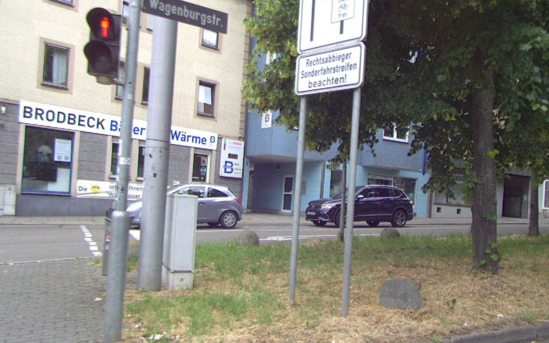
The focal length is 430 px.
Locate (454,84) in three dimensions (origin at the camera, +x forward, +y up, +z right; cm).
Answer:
(561, 107, 232)

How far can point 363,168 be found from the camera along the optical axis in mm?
22792

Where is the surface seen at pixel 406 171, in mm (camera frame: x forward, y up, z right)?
(24108, 3, 7377)

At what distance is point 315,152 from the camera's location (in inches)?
275

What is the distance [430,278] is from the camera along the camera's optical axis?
20.0ft

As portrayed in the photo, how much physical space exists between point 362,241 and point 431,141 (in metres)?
2.65

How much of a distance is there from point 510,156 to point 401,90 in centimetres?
289

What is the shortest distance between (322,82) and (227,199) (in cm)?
971

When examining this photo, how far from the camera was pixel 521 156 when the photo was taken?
734 cm

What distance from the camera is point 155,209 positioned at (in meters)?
5.72

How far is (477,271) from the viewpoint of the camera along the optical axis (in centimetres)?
610

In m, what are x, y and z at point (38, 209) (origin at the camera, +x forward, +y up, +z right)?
(16.39, -1.42, -9.18)

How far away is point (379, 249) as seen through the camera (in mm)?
8416

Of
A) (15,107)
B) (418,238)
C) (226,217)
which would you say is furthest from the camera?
(15,107)

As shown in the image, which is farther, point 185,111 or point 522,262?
point 185,111

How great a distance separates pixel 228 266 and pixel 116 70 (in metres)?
3.80

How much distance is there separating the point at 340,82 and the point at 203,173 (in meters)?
20.5

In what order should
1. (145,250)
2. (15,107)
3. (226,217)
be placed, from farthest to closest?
(15,107) → (226,217) → (145,250)

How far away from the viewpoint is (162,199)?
5992mm

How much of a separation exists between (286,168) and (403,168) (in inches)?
256

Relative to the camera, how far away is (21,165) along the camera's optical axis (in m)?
16.3

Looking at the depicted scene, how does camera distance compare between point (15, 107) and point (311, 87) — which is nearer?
point (311, 87)

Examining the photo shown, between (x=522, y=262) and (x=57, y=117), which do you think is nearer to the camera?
(x=522, y=262)
